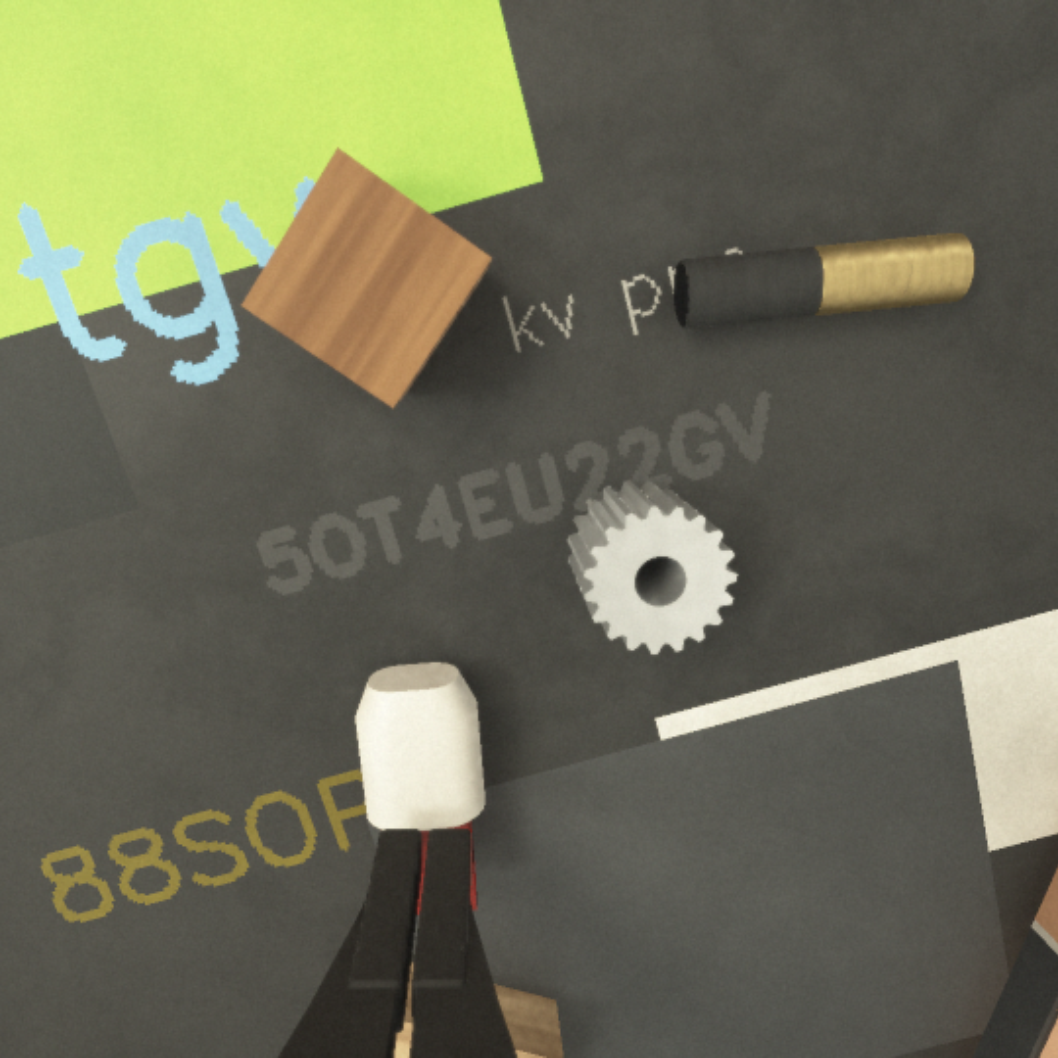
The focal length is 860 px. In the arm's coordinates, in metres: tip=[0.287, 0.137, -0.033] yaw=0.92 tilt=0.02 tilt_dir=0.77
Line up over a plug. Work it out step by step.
Plug: pixel (422, 753)
Spot straight below the gripper: (427, 827)
Offset right in the picture ≈ -0.001 m
Offset up in the picture ≈ 0.013 m
Picture right, in the arm's axes = (cos(yaw), sin(yaw)) = (cos(0.92), sin(0.92)) = (0.606, 0.796)
Picture up, in the arm's axes = (-sin(yaw), cos(yaw)) = (-0.796, 0.606)
Move = offset right × picture right + offset up × picture up = -0.001 × (0.606, 0.796) + 0.013 × (-0.796, 0.606) = (-0.011, 0.007) m
Target = tip + move = (0.287, 0.137) + (-0.011, 0.007) = (0.276, 0.144) m
Distance to move = √((-0.011)² + 0.007²) = 0.013 m
Lined up before moving (within 0.02 m)? 0.013 < 0.02, so yes
